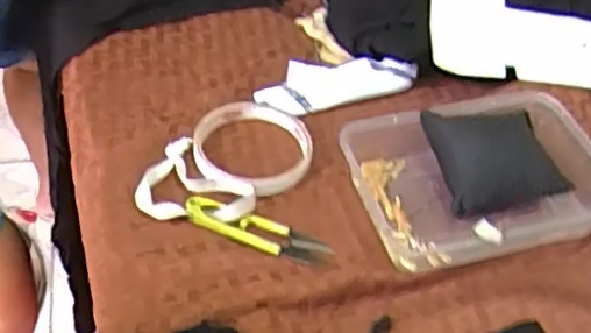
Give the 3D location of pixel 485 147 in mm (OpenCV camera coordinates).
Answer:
(128, -13, 507)

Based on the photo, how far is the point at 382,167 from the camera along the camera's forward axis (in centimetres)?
54.4

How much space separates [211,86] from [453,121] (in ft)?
0.612

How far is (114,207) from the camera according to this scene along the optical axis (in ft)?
1.596

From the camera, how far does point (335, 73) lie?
608 mm

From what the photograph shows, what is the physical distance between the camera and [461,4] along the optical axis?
0.600 meters

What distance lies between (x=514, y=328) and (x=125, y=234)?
0.256 metres

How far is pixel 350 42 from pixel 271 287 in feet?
0.810

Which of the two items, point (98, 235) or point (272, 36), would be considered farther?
point (272, 36)

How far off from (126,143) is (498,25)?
0.310 meters

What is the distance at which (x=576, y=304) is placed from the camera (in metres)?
0.494

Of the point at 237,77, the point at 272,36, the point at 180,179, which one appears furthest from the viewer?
the point at 272,36

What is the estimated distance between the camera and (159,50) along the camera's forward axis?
0.608 m

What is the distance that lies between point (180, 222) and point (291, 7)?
270 millimetres

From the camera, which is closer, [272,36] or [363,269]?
[363,269]

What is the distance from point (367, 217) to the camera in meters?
0.513

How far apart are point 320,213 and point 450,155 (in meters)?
0.097

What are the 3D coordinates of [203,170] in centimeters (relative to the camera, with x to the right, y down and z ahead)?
(-6.5, 0.3, 52.2)

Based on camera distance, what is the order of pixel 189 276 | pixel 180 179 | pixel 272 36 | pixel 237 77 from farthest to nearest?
1. pixel 272 36
2. pixel 237 77
3. pixel 180 179
4. pixel 189 276

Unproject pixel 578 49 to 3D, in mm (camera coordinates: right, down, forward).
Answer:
(233, -96, 617)

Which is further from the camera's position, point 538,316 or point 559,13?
point 559,13

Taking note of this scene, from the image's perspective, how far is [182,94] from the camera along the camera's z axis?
576 mm

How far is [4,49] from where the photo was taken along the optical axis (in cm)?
88.8
